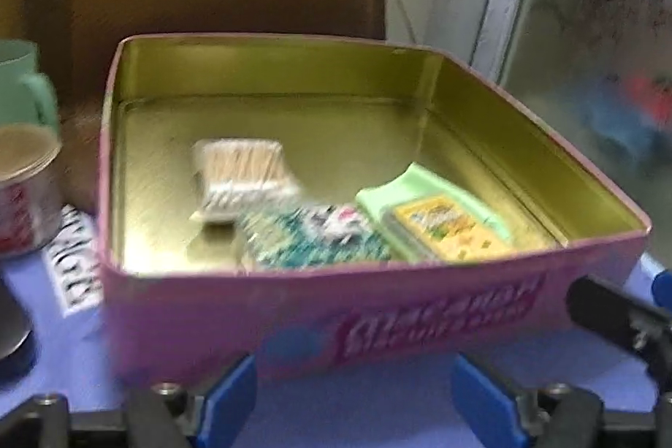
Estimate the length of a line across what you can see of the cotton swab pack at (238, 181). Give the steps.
True size ≈ 6.4 cm
Opposite edges: (196, 181), (297, 181)
Size in the image = 297 - 196 = 101 px
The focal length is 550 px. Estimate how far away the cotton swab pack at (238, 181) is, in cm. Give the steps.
Distance from the camera = focal length * true size / size in the image = 550 * 6.4 / 101 = 34.9 cm
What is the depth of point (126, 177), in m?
0.346
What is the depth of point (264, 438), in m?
0.221
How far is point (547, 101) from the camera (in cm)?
60.9
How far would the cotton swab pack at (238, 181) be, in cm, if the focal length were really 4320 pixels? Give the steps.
Distance from the camera = focal length * true size / size in the image = 4320 * 6.4 / 101 = 273.7 cm
